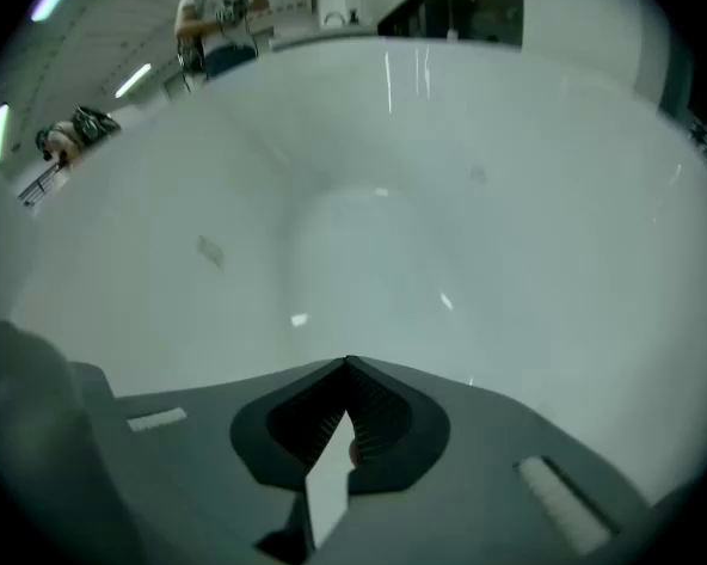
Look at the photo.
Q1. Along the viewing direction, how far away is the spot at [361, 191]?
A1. 55.9 cm, roughly.

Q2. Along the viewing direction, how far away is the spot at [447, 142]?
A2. 31.6 cm, roughly.

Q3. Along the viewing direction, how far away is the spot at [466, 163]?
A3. 28.8 cm, roughly.

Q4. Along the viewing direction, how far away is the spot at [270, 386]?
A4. 7.2 cm, roughly.

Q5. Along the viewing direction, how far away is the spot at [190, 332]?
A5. 19.1 cm, roughly.

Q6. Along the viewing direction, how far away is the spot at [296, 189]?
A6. 56.8 cm, roughly.

